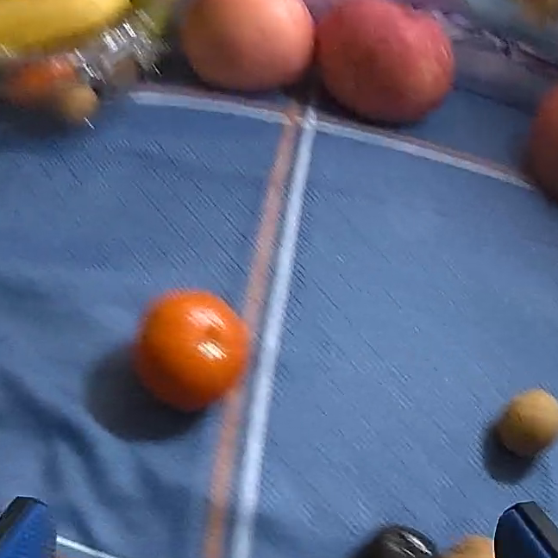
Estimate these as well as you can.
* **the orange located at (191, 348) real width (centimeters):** 3.7
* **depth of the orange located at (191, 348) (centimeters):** 16.3
